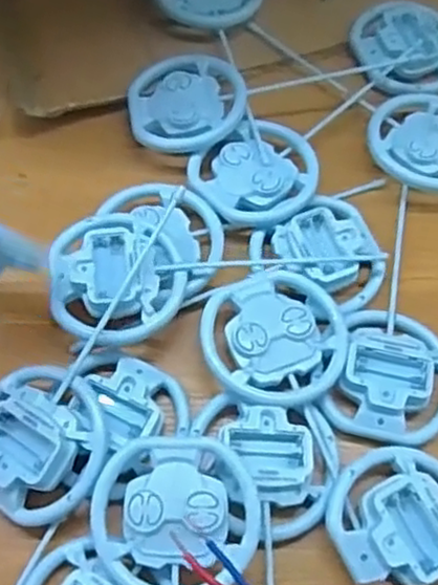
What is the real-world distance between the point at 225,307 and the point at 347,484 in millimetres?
148

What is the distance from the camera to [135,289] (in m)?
0.502

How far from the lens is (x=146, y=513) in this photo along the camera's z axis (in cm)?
44.4

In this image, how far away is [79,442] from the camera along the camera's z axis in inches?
18.35

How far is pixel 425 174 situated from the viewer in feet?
1.893

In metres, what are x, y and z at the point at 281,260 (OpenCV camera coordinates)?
(0.047, -0.024, 0.547)

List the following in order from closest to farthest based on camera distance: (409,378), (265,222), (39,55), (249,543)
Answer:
1. (249,543)
2. (409,378)
3. (265,222)
4. (39,55)

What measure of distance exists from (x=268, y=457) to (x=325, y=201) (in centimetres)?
20.5

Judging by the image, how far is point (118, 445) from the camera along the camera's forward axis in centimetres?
47.0

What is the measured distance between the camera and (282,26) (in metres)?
0.668

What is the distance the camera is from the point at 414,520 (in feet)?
1.499

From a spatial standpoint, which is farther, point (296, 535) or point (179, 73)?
point (179, 73)

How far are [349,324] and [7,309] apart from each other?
0.260 metres

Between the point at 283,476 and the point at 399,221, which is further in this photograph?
the point at 399,221

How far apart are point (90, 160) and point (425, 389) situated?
328 millimetres

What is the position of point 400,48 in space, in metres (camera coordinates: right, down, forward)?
(0.159, -0.215, 0.638)

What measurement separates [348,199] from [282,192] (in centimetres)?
6.1

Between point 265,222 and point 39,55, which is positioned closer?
point 265,222

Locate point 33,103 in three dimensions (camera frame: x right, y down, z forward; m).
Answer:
(-0.158, -0.160, 0.596)

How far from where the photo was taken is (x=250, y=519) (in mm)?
442

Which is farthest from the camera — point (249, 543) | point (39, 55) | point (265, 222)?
point (39, 55)

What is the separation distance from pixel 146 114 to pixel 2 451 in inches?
11.66

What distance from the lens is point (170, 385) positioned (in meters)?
0.509
